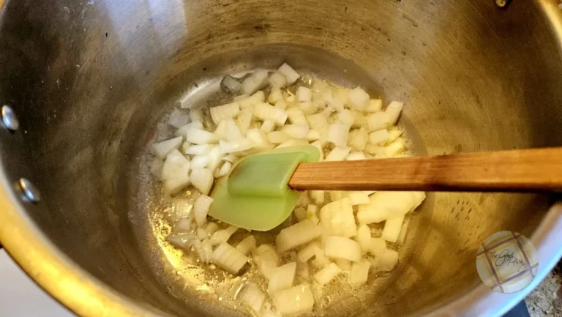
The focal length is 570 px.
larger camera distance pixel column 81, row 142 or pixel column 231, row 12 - Pixel column 231, row 12.
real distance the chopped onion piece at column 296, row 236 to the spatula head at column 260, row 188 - 4 centimeters.
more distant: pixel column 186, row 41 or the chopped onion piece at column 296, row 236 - Pixel column 186, row 41.
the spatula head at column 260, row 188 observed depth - 35 centimeters.
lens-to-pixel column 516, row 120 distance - 32 centimeters.
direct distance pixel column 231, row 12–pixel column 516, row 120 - 21 centimeters.
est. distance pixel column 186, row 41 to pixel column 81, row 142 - 11 centimeters.
